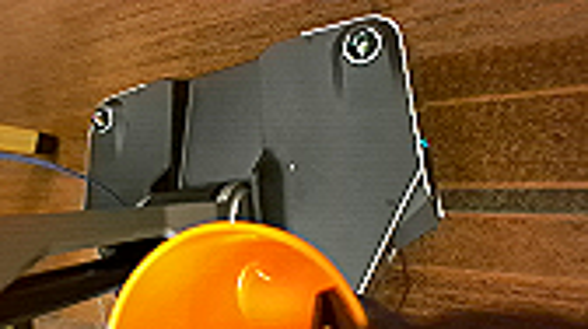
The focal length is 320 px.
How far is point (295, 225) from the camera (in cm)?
45.0
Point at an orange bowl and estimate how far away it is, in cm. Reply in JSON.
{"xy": [232, 274], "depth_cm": 16.0}
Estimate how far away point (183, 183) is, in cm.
59.1
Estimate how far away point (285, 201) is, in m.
0.46
